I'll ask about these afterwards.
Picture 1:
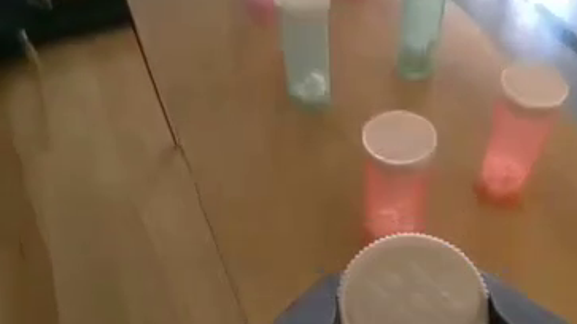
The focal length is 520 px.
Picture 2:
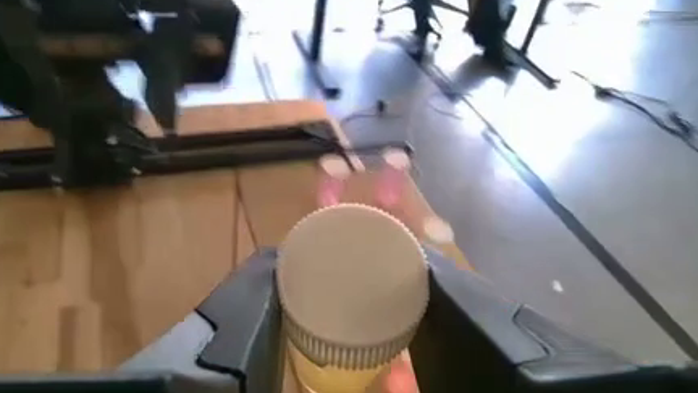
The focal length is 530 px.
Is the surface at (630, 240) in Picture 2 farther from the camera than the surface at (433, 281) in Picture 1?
Yes.
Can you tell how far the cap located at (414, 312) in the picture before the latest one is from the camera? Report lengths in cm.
8.4
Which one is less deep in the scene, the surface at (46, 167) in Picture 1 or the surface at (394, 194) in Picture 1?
surface at (394, 194) in Picture 1
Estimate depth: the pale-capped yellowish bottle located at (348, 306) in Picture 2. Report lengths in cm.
8.5
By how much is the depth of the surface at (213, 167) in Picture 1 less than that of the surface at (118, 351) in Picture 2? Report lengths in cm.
28.5
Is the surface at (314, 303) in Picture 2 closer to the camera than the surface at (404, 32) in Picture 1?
Yes.
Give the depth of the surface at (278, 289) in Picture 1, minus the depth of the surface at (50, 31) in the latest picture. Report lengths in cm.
-5.1
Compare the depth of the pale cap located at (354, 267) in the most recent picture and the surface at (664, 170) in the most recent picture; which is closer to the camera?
pale cap located at (354, 267) in the most recent picture
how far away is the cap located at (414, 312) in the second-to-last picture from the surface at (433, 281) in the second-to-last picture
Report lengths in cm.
0.7
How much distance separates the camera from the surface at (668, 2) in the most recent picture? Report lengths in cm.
454.4
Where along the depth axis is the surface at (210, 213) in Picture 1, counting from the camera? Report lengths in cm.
24.0
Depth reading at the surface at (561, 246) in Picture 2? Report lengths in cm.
206.9
